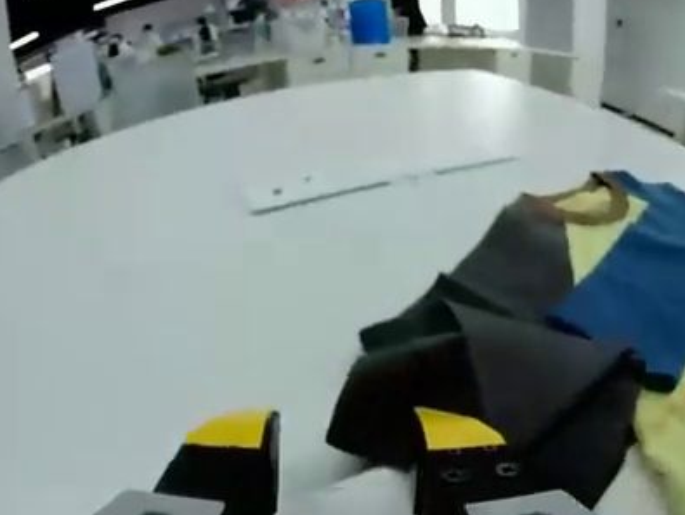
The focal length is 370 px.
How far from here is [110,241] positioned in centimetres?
29.2

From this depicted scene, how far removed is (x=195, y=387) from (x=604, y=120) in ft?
2.446

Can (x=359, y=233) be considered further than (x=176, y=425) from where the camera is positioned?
Yes

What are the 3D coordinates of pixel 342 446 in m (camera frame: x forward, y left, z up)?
(0.125, 0.000, -0.070)

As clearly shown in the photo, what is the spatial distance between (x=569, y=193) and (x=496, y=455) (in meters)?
0.294

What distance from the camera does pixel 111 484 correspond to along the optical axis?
0.383 feet

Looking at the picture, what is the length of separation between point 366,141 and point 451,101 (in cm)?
27.3

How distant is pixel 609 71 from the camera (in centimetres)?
333.4

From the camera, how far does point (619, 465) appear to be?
0.336 feet

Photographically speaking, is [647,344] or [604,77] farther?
[604,77]

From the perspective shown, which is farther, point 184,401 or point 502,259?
point 502,259

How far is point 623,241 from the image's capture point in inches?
8.75

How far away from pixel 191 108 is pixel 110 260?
1.407 meters

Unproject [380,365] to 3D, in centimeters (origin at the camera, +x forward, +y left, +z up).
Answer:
(13.4, -1.4, -4.0)

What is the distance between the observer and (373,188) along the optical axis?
325mm

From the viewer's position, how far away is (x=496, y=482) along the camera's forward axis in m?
0.066

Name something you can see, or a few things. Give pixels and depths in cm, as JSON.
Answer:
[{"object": "dark grey folded sleeve", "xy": [500, 370], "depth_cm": 13.3}, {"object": "pale strip", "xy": [378, 176], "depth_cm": 34.4}, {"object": "broad white table", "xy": [84, 283], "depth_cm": 24.2}]

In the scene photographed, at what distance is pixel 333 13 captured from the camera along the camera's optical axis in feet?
15.314
